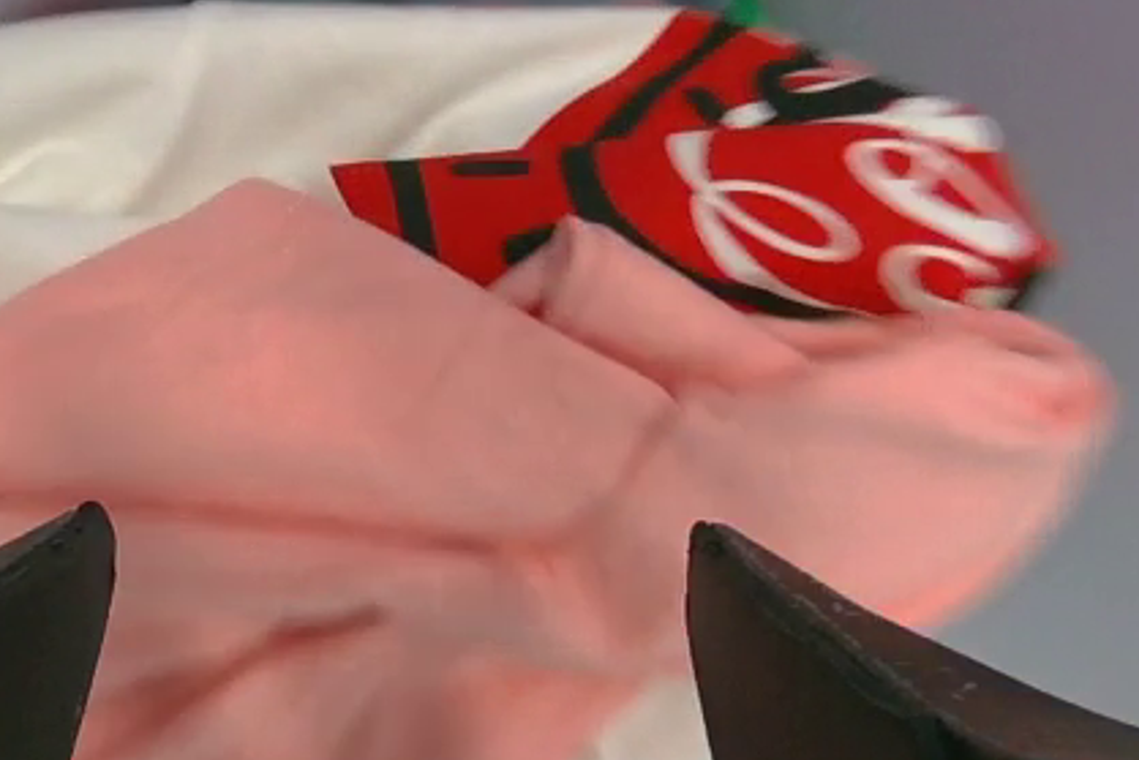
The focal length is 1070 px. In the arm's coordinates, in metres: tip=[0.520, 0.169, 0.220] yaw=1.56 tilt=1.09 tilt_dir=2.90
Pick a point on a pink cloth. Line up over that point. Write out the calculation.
Pink cloth: at (401, 497)
Spot straight below the gripper: (263, 554)
Offset right in the image ≈ 0.024 m
Offset up in the image ≈ 0.011 m
Image right, in the arm's axes = (cos(yaw), sin(yaw)) = (cos(1.56), sin(1.56)) = (0.011, 1.000)
Image up, in the arm's axes = (-sin(yaw), cos(yaw)) = (-1.000, 0.011)
Move = offset right × image right + offset up × image up = 0.024 × (0.011, 1.000) + 0.011 × (-1.000, 0.011) = (-0.011, 0.024) m
Target = tip + move = (0.520, 0.169) + (-0.011, 0.024) = (0.509, 0.193) m
Distance to move = √((-0.011)² + 0.024²) = 0.026 m
Lined up already (within 0.02 m)? 0.026 ≥ 0.02, so no
